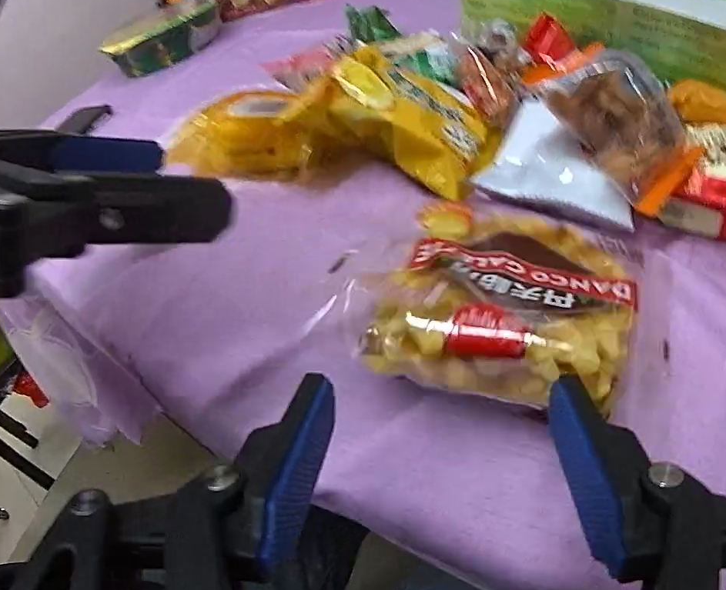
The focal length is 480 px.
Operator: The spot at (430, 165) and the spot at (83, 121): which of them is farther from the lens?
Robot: the spot at (83, 121)
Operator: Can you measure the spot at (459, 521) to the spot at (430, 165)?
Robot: approximately 156 millimeters
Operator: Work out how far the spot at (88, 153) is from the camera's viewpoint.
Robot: approximately 187 millimeters
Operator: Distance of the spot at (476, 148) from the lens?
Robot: approximately 230 millimeters
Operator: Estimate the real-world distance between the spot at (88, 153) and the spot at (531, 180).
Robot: approximately 205 millimeters
